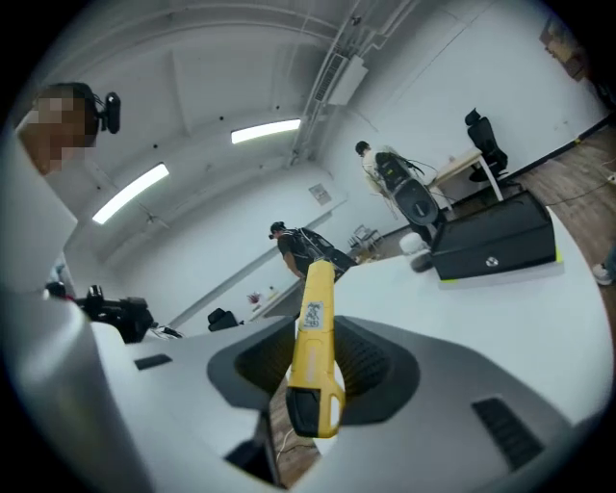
Can you tell how far the surface at 358,121 is from the camera?
235 centimetres

Which one is less deep in the scene, the yellow utility knife near 315,332 or the surface at 232,131?
the yellow utility knife near 315,332

Depth estimate for the surface at 268,301, please.
193 centimetres

